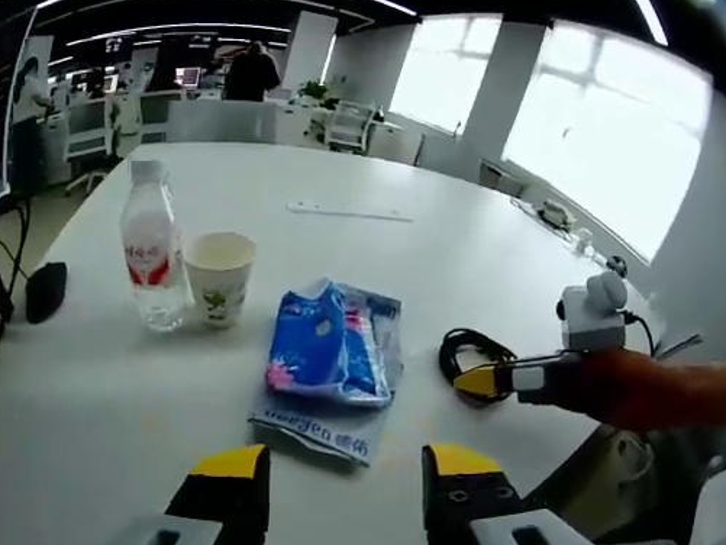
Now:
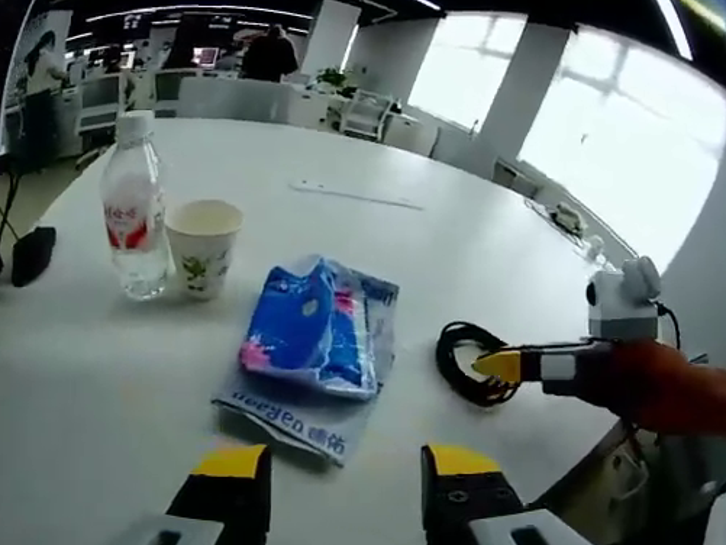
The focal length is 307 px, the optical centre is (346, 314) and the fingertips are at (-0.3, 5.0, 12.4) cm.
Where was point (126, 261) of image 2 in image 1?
[148, 296]
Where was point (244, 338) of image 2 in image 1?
[267, 360]
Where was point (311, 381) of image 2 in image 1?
[335, 394]
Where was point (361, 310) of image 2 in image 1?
[369, 326]
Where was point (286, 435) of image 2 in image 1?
[317, 444]
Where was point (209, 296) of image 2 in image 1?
[228, 324]
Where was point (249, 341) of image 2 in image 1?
[272, 363]
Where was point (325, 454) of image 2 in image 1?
[351, 457]
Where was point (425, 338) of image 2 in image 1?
[429, 345]
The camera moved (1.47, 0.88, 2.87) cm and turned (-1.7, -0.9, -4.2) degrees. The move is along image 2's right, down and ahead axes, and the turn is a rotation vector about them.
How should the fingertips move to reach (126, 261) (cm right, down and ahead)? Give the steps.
In image 1: (148, 296)
Lens distortion: too large to triangulate
Depth by eye ≈ 21.5 cm
Right of the camera ≈ -19.2 cm
Down from the camera ≈ -4.7 cm
Offset = (right, down, depth) − fingertips = (-19.2, -4.7, 21.5) − (-0.3, 5.0, 12.4) = (-18.9, -9.7, 9.1) cm
Between the fingers? no
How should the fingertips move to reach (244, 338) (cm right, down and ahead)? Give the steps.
In image 1: (267, 360)
Lens distortion: small
With the camera's turn undone = (267, 360) rotated by (1.7, 0.9, 4.2) degrees = (270, 345)
Disparity in x = 270 − 244 = 26 px
Pixels from centre = 270 − 346 = -76 px
Depth = (focal length × move right − pixels from centre × move ahead) ÷ disparity = (307 × 1.47 − (-76) × 2.87) ÷ 26 = (451.29 − (-218.12)) ÷ 26 = 669.41 ÷ 26 = 25.7 cm
Right of the camera ≈ -8.9 cm
Down from the camera ≈ 2.1 cm
Offset = (right, down, depth) − fingertips = (-8.9, 2.1, 25.7) − (-0.3, 5.0, 12.4) = (-8.6, -2.9, 13.3) cm
Between the fingers? no
